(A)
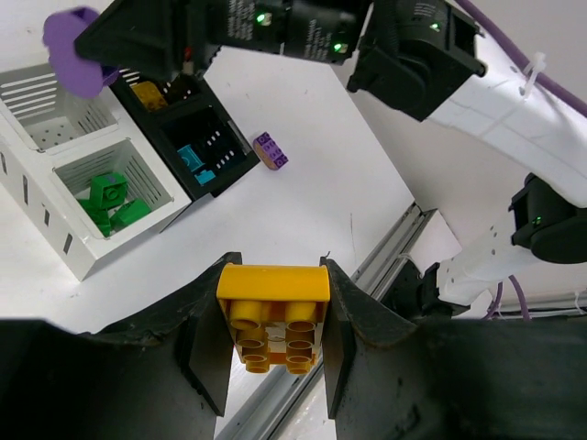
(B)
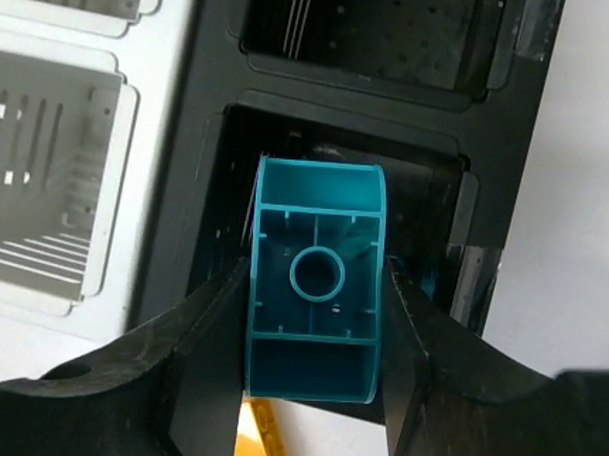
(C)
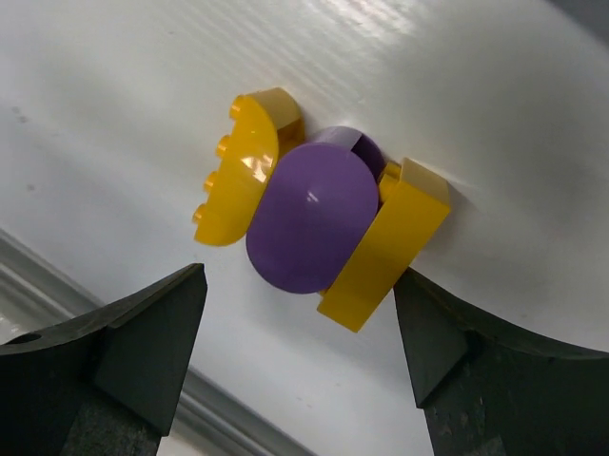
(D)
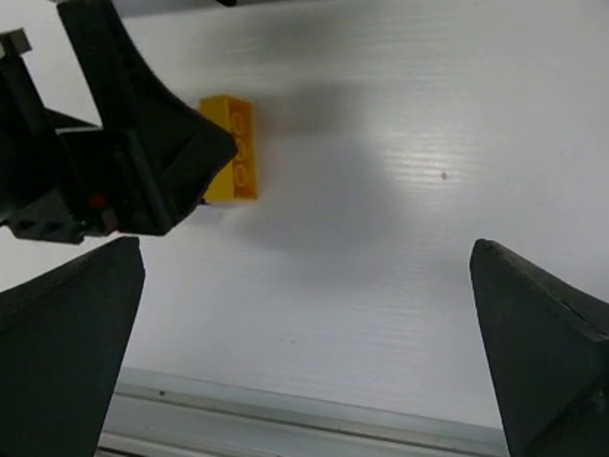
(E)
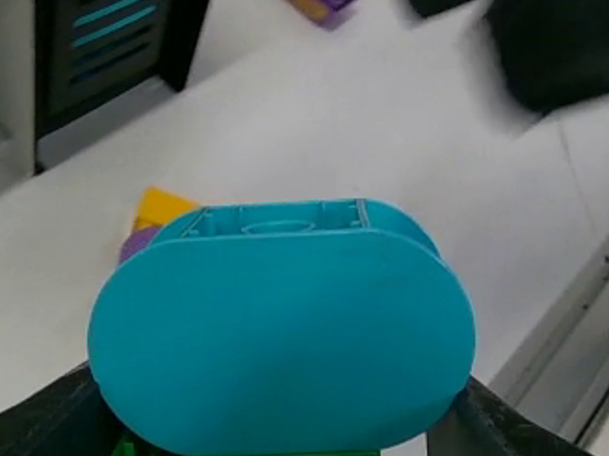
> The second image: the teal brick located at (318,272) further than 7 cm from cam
yep
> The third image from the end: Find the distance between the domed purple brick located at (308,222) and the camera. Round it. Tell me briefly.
About 13 cm.
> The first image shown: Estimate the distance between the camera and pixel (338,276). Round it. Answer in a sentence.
Pixel (338,276) sits about 12 cm away.
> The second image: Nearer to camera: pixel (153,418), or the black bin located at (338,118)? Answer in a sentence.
The nearer one is pixel (153,418).
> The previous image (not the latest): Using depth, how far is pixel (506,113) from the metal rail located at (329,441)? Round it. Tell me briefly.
Roughly 22 cm in a straight line.
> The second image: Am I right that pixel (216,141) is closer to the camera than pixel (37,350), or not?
yep
